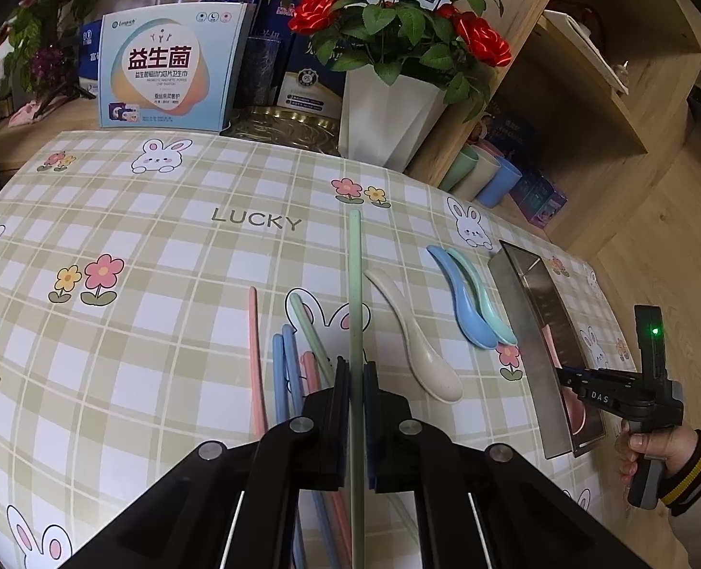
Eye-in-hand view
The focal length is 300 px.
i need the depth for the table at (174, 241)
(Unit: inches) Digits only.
9.2
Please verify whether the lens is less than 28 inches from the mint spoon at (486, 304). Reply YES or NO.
YES
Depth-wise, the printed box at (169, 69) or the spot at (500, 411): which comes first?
spot at (500, 411)
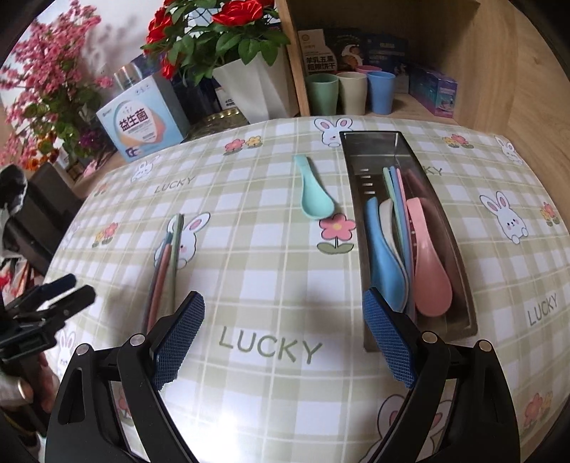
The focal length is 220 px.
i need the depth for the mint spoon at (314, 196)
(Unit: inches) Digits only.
10.1
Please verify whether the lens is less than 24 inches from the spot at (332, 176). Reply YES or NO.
YES
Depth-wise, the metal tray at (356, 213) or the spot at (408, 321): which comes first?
spot at (408, 321)
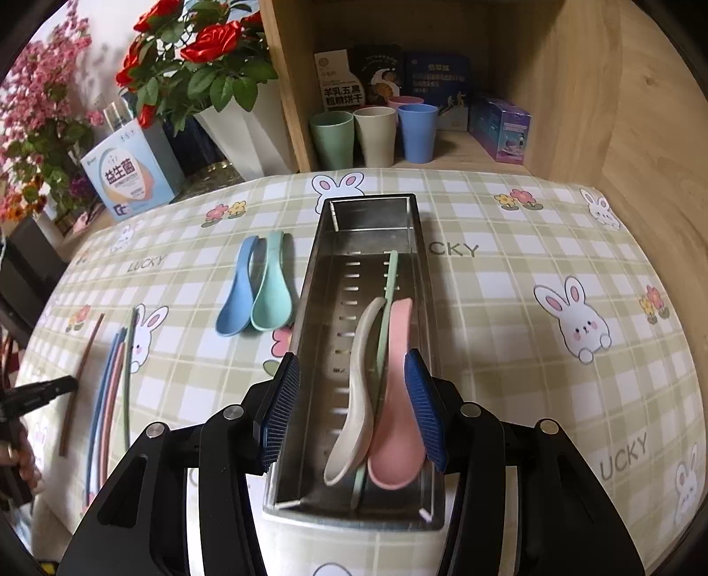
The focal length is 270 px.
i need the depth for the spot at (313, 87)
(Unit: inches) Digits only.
15.3
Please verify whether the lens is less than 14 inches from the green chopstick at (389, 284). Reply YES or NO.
YES
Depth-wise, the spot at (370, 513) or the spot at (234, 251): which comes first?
spot at (370, 513)
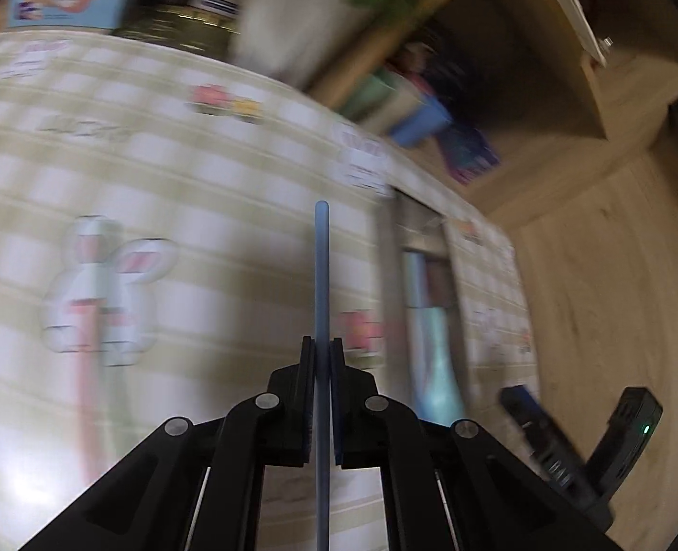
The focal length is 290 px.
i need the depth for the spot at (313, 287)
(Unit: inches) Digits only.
9.5
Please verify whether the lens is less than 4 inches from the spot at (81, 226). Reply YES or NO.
NO
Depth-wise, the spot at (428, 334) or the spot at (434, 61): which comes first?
spot at (428, 334)
